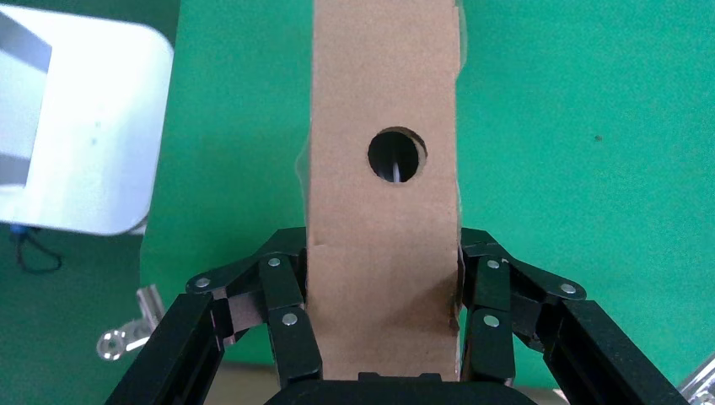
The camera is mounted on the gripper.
Between the surface at [602, 224] and the surface at [638, 253], how far is it, in mm? Tell me briefly.
Just about 48 millimetres.

please estimate depth for the surface at [469, 61]
I need it in mm. Tell me briefly.
Roughly 406 millimetres from the viewpoint.

How far into the scene is the surface at [286, 155], counting from the camera, in mm? Tell me briefly.
Estimated at 387 millimetres.

i need the depth for the surface at [611, 150]
I need it in mm. Tell me briefly.
395 millimetres from the camera.

